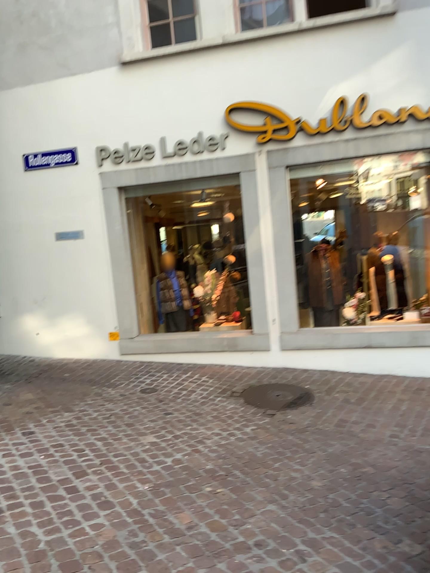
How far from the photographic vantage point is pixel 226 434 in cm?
374

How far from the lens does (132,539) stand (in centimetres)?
233

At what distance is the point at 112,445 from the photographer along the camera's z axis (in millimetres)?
3447

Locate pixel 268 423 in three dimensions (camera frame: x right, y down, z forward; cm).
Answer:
(44, 116, 401)

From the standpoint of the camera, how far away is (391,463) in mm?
3248

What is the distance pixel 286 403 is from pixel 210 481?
1740 mm

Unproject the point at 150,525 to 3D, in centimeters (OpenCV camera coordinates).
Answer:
(-34, 124, 244)

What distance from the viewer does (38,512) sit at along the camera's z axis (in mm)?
2527

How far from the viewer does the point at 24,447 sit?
11.0 feet

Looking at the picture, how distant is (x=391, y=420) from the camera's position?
4.03m

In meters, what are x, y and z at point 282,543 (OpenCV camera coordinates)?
(0.32, 1.27, 2.33)

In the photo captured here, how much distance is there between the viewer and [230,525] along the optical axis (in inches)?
97.0

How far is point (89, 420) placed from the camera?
3943 mm

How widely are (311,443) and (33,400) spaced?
2558 millimetres
